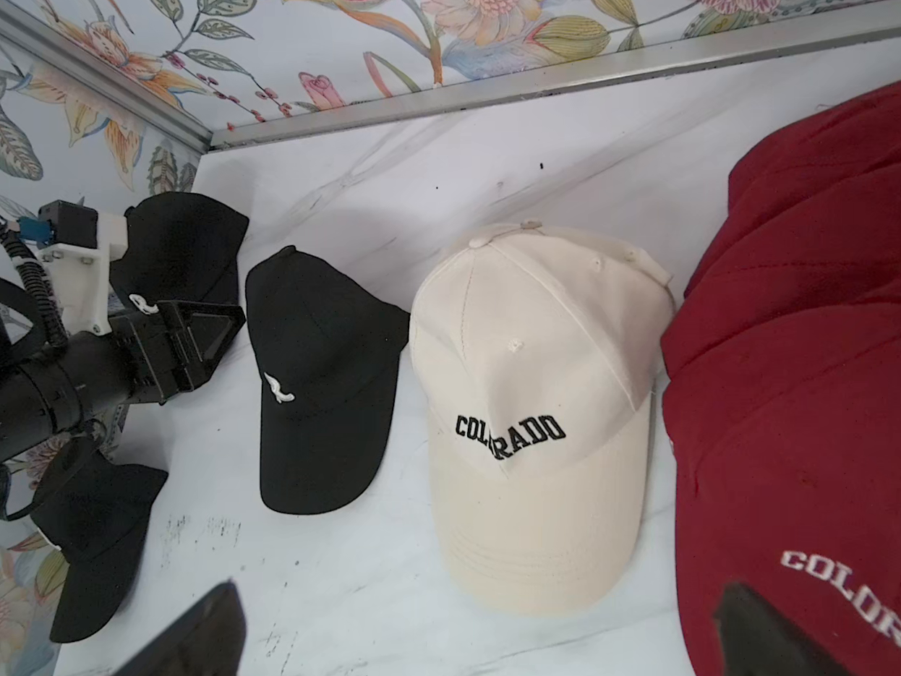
**how far from the black cap at x=328, y=338 are the gripper tips right now
A rough figure will do. Answer in a sentence.**
I estimate 326 mm.

